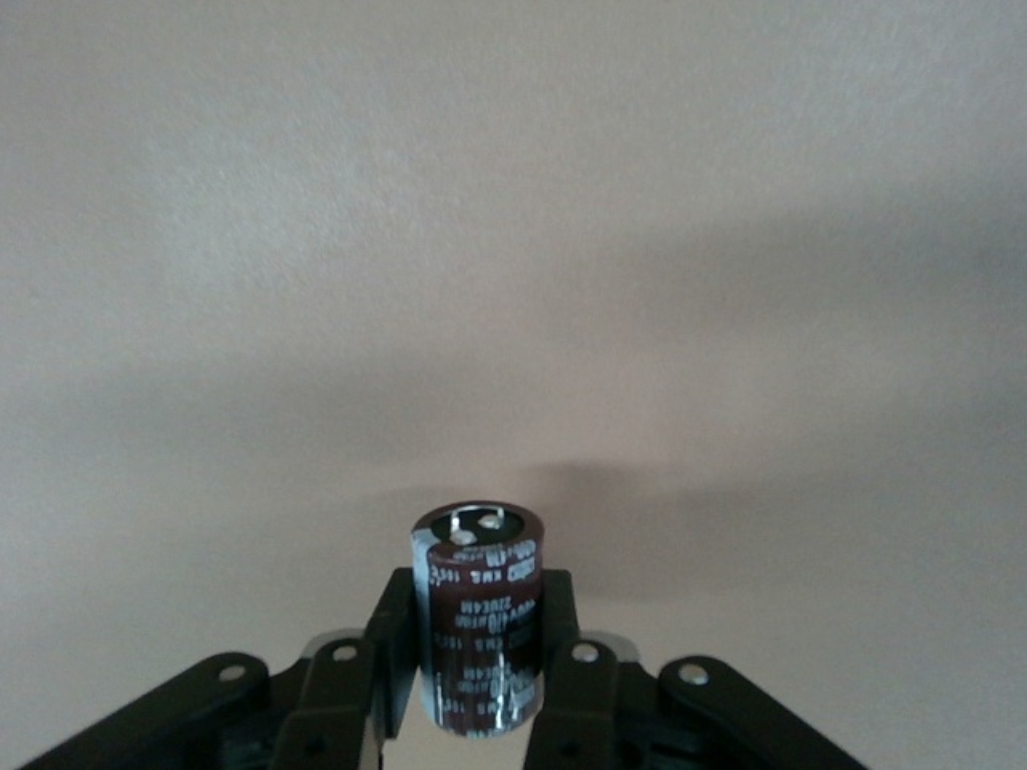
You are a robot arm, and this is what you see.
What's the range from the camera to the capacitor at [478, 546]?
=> It's about 0.131 m away.
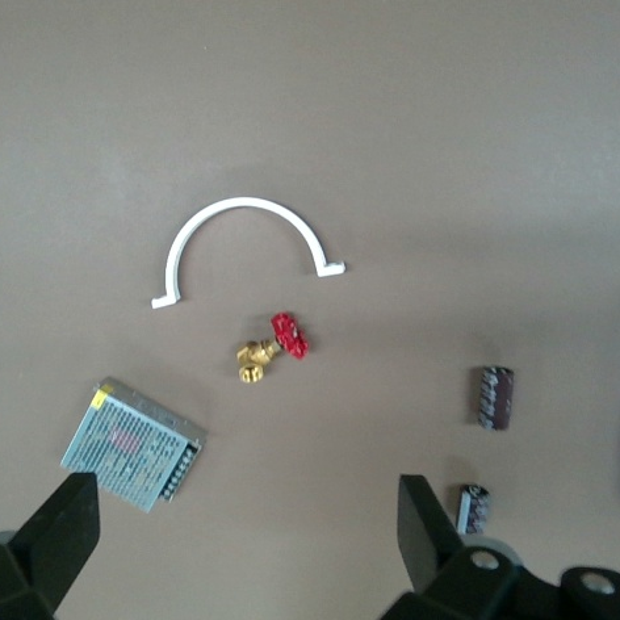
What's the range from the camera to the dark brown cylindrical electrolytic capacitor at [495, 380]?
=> It's about 0.512 m away.
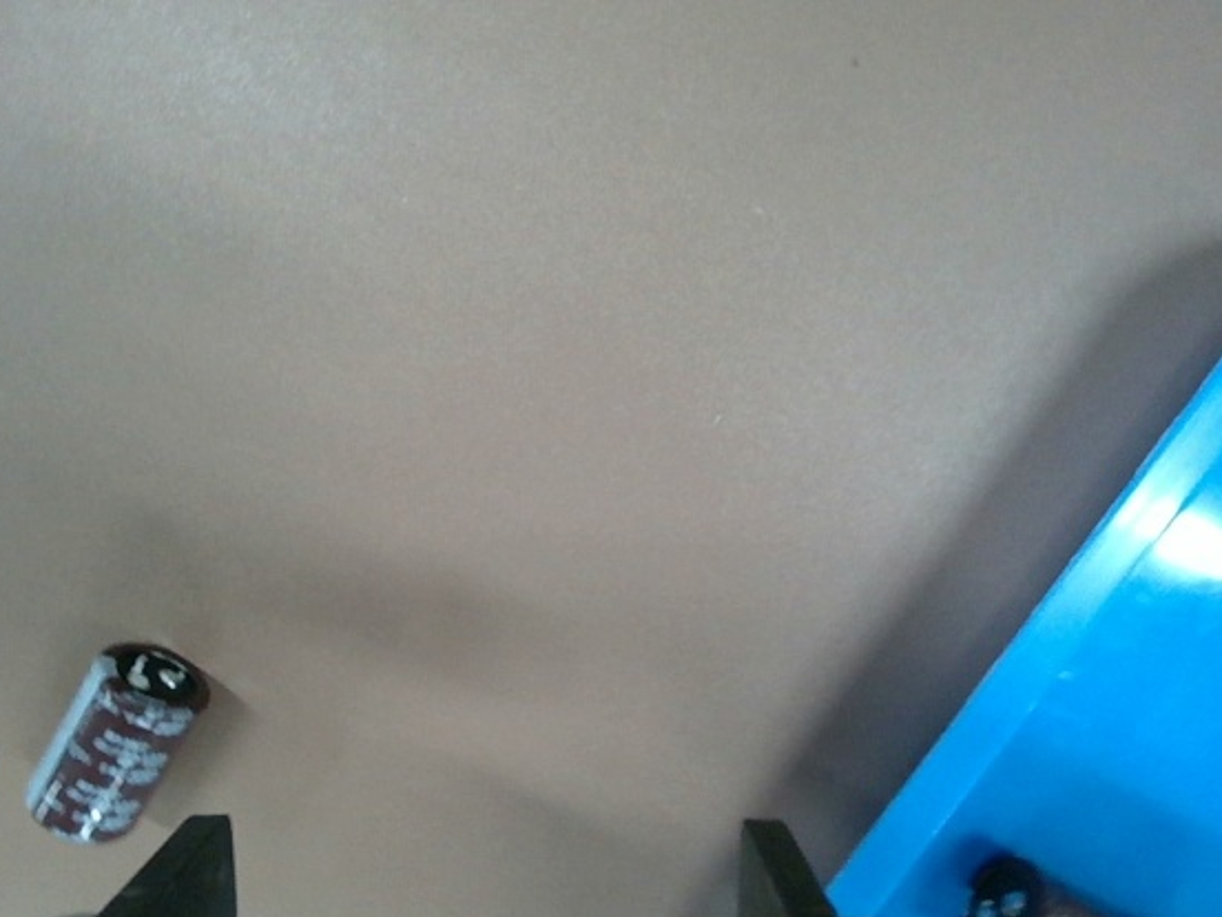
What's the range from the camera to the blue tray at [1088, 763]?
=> It's about 0.238 m away.
